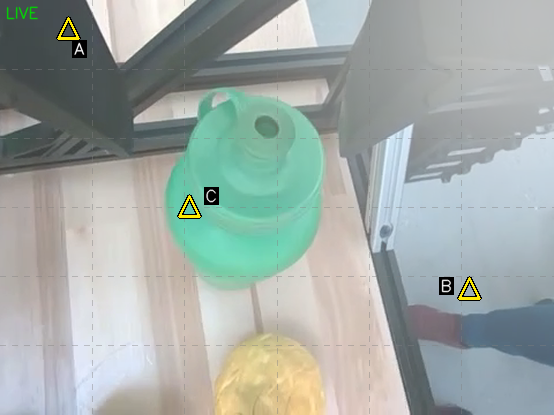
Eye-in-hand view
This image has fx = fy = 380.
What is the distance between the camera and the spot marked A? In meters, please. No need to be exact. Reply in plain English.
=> The depth is 0.08 m.
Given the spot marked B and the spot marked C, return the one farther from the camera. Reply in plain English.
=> The spot marked B, by depth.
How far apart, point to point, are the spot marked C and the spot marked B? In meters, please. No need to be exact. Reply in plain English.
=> My estimate is 1.24 m.
